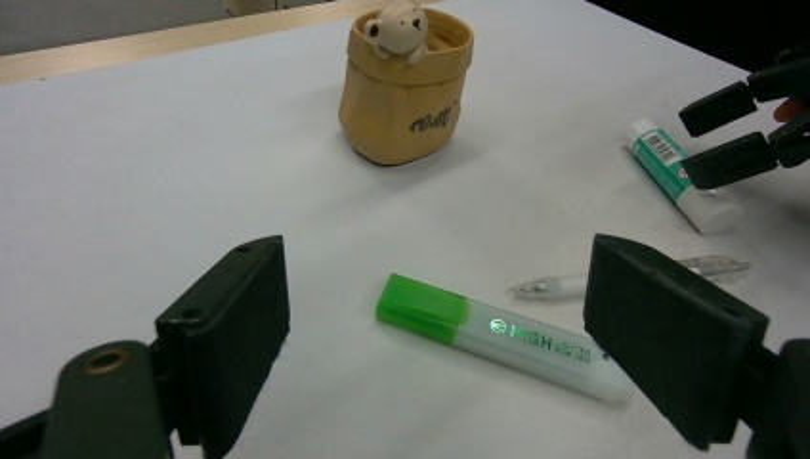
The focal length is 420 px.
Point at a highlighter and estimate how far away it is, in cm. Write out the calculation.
Location: (503, 337)
Edges: (500, 362), (517, 314)
Apparent size = √((517 − 500)² + (362 − 314)²) = 51 px
Real size ≈ 2.4 cm
Distance = focal length × real size / apparent size = 420 × 2.4 / 51 = 19.8 cm
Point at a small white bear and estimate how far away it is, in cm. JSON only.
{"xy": [398, 27], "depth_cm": 21.0}
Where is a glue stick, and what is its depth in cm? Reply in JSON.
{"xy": [681, 171], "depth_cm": 27.8}
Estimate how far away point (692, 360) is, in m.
0.07
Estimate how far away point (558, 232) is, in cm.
25.8
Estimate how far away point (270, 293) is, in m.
0.09
